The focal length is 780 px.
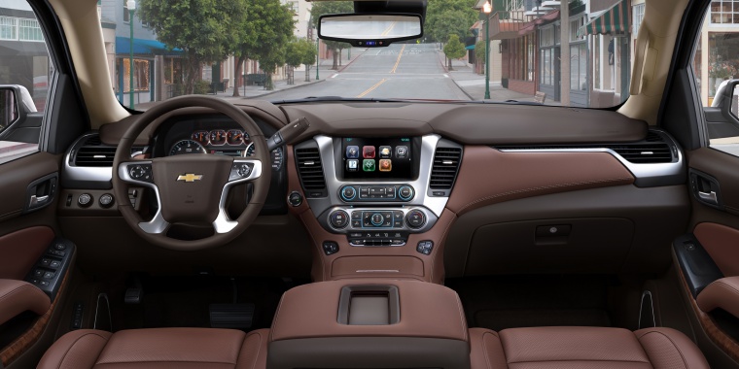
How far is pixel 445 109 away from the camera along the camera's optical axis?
12.0 ft

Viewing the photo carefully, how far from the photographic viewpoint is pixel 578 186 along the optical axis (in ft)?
12.0

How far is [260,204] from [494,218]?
131 centimetres

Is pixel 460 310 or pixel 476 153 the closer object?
pixel 460 310

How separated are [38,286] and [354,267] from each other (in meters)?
1.38

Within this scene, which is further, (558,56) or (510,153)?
(558,56)

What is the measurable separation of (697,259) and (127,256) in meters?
2.70

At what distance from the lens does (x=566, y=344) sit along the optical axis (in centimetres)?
264

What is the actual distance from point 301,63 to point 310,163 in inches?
55.4

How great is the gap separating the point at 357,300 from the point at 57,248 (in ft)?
5.93

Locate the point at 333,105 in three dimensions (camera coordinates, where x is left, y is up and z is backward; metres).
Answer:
(0.18, 0.38, -3.78)

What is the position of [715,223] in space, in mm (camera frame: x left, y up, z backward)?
(-1521, -173, -3428)

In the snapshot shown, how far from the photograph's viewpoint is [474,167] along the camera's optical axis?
141 inches

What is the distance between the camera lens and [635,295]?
399 cm

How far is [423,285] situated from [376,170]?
3.42ft

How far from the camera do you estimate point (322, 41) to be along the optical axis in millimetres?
3670

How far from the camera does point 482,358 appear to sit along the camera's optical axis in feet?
8.43

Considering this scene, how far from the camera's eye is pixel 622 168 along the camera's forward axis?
362 cm

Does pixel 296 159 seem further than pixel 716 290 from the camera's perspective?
Yes

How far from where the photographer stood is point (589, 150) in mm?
3654

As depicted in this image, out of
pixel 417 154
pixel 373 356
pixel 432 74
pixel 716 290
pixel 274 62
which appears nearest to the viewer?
pixel 373 356

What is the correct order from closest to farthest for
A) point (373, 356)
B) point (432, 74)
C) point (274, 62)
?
point (373, 356)
point (432, 74)
point (274, 62)

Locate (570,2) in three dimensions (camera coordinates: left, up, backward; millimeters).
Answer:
(-1575, 1430, -6109)
